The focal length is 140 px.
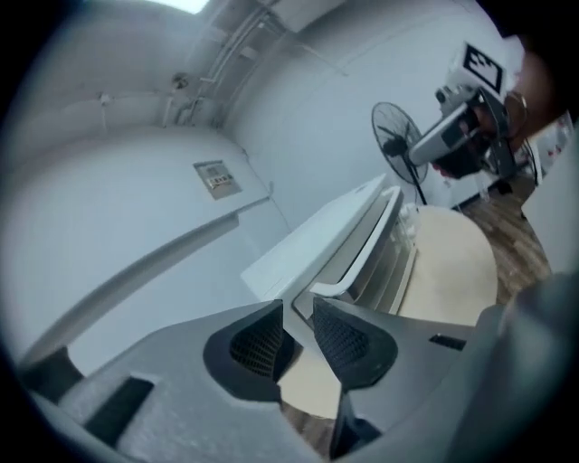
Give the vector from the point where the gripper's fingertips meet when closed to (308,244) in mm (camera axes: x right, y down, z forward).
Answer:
(18, -32, 113)

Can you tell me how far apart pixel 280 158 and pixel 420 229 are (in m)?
1.798

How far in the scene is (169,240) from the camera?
0.910m

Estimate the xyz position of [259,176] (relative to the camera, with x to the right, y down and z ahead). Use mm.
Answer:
(-521, -861, 2016)

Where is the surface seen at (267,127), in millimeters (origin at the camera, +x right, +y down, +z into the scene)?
(-352, -1467, 1620)

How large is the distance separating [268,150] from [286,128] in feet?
1.315

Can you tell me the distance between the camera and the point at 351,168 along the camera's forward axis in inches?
57.35

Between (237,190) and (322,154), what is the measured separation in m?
1.166

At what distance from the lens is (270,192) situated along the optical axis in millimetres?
2051

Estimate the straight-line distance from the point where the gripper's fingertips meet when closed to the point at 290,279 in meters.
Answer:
0.037

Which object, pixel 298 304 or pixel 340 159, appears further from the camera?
pixel 340 159

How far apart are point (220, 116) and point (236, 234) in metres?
1.989

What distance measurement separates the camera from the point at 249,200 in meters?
1.739

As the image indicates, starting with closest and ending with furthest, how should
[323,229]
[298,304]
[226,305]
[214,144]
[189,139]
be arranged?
1. [298,304]
2. [323,229]
3. [226,305]
4. [189,139]
5. [214,144]

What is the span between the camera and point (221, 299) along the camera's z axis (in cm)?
113.6

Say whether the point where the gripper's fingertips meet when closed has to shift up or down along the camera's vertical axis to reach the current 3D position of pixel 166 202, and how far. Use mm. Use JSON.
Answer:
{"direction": "up", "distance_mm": 326}

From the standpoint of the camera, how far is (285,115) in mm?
1453

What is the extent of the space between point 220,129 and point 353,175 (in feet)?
7.349

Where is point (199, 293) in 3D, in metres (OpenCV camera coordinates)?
(-0.831, 0.553, 1.022)

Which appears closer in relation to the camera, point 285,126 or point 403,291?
point 403,291

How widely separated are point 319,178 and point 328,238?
166.0 cm

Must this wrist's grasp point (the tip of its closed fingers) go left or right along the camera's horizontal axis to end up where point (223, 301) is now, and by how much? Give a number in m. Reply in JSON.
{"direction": "left", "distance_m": 0.673}

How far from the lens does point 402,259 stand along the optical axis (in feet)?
1.049

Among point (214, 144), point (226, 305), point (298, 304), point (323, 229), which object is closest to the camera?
point (298, 304)

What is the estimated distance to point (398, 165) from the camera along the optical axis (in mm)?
1032

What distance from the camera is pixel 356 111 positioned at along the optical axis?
1.134 metres

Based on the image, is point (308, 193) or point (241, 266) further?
point (308, 193)
